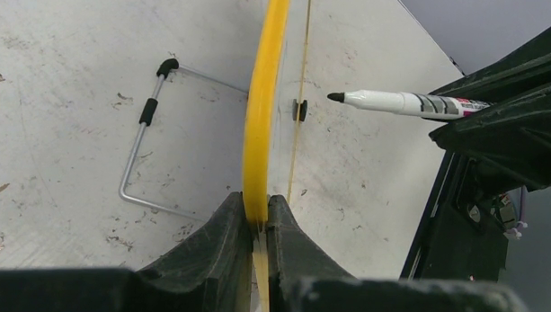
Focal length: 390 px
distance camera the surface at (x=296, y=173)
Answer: 43.4 cm
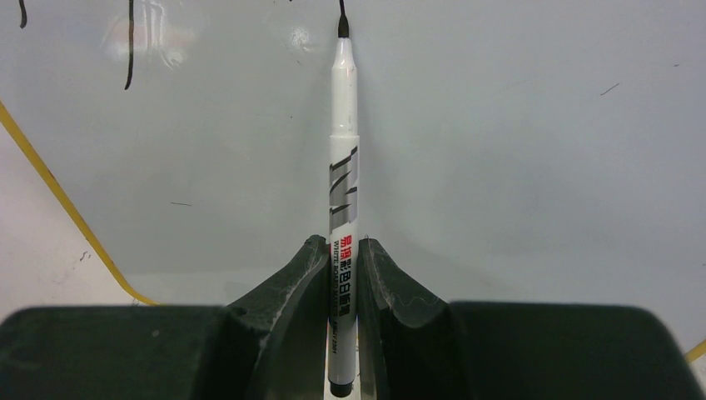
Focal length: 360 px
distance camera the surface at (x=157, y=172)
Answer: 16.6 cm
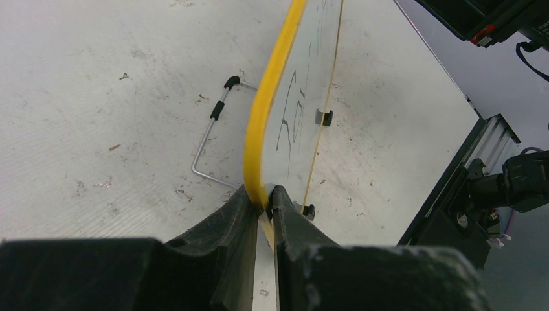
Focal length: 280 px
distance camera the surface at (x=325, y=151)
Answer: 43.9 cm
